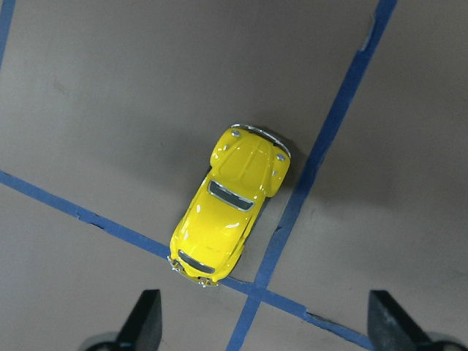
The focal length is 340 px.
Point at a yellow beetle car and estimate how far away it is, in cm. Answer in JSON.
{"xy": [249, 161], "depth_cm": 20.3}
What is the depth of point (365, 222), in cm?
22.6
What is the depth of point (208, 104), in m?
0.229
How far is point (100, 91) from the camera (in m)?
0.239
